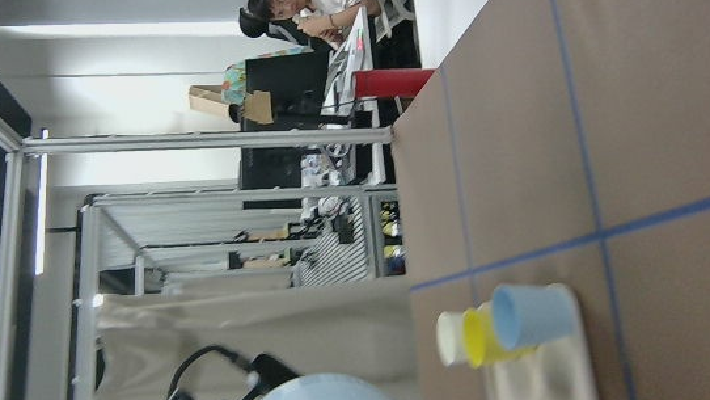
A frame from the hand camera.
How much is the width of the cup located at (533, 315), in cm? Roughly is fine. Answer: Around 7 centimeters, I'd say.
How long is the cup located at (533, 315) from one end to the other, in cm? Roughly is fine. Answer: Roughly 10 centimeters at its longest.
